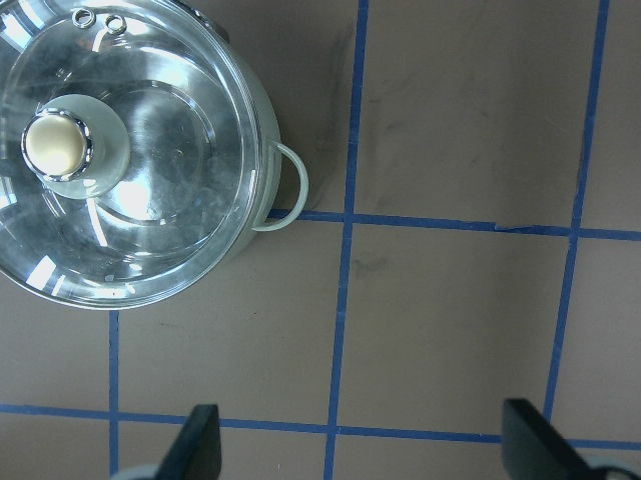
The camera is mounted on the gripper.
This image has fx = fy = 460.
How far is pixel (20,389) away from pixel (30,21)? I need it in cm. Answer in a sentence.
The distance from pixel (20,389) to pixel (30,21) is 39.3 centimetres.
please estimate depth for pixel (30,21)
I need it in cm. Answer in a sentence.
Pixel (30,21) is at a depth of 33.9 centimetres.
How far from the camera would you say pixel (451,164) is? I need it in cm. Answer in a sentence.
Pixel (451,164) lies at roughly 47.4 centimetres from the camera.
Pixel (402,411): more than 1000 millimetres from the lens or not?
No
